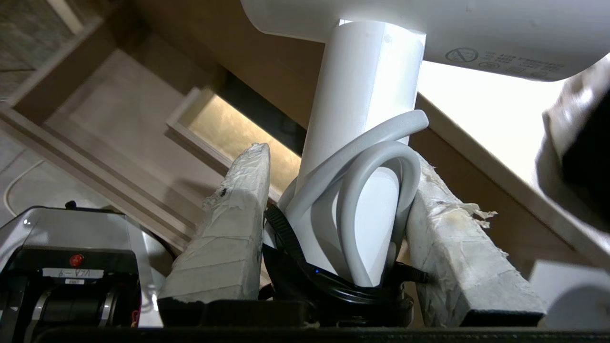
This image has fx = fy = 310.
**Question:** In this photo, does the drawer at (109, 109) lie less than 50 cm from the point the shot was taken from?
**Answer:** no

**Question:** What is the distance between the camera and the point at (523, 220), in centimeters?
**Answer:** 44.2

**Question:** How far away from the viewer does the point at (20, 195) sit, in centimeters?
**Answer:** 83.4

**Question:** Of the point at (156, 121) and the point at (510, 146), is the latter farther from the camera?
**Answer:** no

